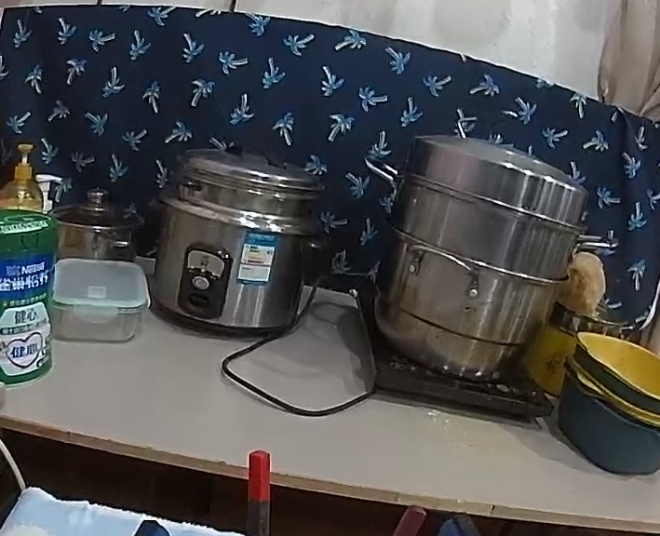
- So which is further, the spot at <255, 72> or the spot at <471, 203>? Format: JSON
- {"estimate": "spot at <255, 72>"}
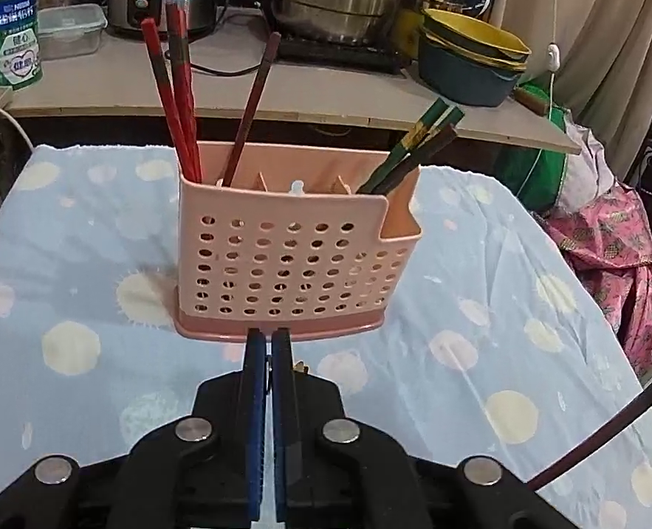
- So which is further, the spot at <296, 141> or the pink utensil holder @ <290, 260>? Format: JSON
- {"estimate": "spot at <296, 141>"}
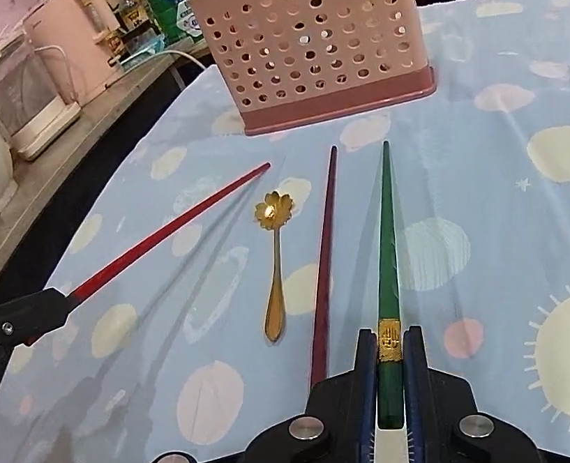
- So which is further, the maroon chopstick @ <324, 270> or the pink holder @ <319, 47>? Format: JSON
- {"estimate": "pink holder"}
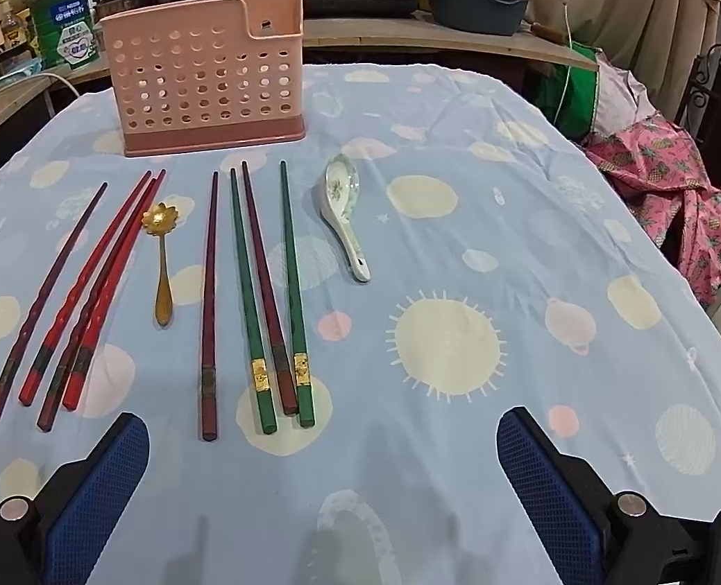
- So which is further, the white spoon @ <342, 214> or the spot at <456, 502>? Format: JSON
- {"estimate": "white spoon @ <342, 214>"}
